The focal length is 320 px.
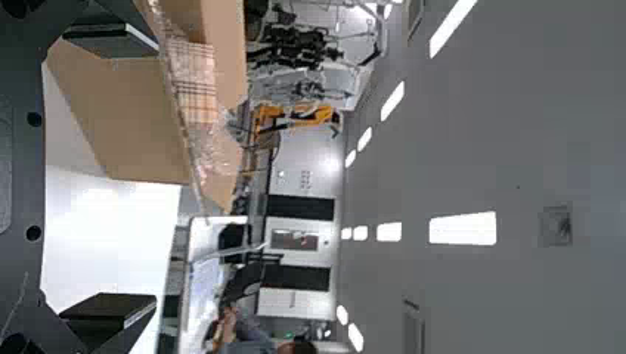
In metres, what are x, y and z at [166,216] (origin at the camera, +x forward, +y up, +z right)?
(0.602, -0.077, -0.279)

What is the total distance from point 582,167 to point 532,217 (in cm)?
51.1

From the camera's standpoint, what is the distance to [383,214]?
5.74 metres

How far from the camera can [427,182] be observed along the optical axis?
13.239 ft

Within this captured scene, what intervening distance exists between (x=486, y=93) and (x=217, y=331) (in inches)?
115.36

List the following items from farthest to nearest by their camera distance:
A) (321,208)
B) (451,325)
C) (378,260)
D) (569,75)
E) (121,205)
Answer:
1. (321,208)
2. (378,260)
3. (451,325)
4. (569,75)
5. (121,205)

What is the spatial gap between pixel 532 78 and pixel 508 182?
0.80 metres

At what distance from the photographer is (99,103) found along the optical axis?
12.71 inches

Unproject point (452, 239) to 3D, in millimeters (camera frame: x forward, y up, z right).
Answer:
(3326, -674, 1450)

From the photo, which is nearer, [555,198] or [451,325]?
[555,198]

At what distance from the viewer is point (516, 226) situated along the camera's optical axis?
2.41m

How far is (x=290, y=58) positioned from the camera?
3.14 m

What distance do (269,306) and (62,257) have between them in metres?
8.66

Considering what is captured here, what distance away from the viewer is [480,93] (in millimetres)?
3036

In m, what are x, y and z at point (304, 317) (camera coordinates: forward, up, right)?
(8.306, -3.725, -0.229)

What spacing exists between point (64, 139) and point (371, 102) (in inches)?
285.80

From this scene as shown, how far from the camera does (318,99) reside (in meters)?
4.30

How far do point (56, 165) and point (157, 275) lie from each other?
0.33m

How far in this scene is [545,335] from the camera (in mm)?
2059

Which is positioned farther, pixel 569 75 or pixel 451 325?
pixel 451 325

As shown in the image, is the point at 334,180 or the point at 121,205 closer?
the point at 121,205

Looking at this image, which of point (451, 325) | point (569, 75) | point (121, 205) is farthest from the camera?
point (451, 325)

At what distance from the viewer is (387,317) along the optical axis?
16.574 ft
